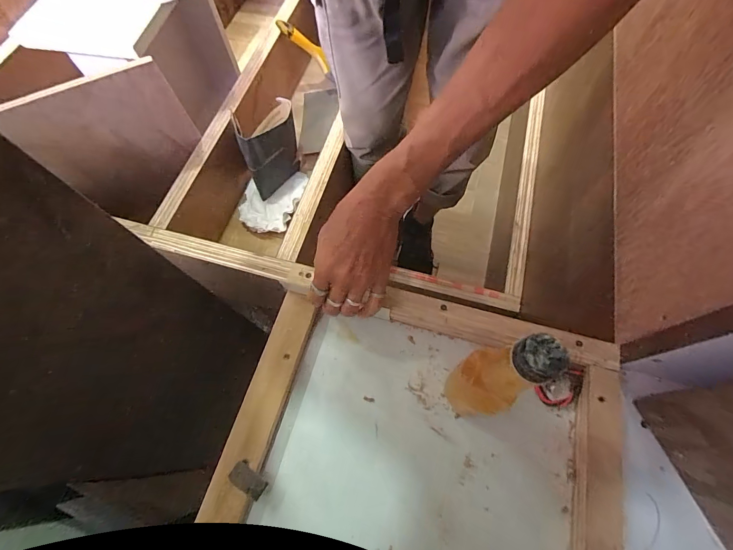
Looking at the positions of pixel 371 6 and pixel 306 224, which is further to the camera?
pixel 306 224

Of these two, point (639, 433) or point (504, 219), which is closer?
point (639, 433)

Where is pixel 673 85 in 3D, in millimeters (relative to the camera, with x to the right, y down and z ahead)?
(361, -223, 423)

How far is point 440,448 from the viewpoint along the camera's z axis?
0.388m

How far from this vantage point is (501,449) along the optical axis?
385 mm

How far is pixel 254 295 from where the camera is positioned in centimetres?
67.5

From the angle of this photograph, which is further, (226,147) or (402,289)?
(226,147)

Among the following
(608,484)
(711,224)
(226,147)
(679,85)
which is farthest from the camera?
(226,147)

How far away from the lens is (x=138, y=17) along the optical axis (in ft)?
3.147

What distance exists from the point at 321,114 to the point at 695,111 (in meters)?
0.811

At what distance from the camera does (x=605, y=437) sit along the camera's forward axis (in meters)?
0.360

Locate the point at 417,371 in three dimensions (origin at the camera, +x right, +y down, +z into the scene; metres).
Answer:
(0.059, 0.113, 0.422)

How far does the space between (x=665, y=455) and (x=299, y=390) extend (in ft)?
1.258

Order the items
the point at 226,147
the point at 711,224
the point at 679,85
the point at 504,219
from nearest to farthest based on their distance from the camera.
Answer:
1. the point at 711,224
2. the point at 679,85
3. the point at 226,147
4. the point at 504,219

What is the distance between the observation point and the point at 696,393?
33.1 centimetres

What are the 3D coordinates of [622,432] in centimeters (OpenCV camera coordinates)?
(26.0, 16.0, 36.6)

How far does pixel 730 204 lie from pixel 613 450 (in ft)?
0.805

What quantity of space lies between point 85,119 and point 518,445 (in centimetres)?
76.7

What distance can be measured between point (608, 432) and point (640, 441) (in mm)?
40

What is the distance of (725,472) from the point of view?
1.026 feet

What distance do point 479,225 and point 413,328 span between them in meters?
0.773

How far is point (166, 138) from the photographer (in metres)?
0.678

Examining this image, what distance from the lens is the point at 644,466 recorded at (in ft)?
1.185
